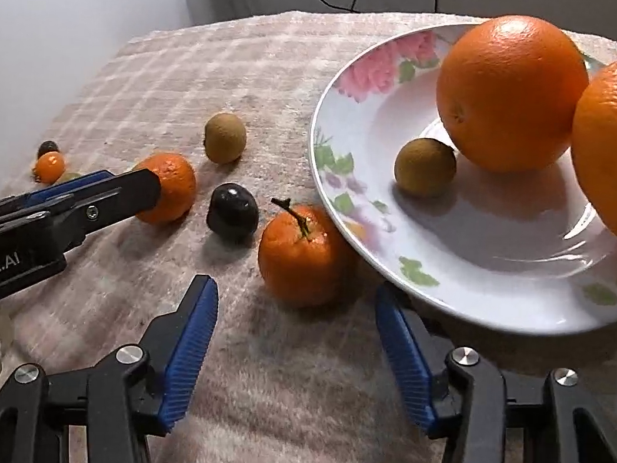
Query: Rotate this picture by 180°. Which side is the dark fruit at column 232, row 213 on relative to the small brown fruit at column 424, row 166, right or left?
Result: Right.
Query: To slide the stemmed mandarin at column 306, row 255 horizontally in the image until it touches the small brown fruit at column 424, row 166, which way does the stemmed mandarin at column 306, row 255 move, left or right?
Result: Right.
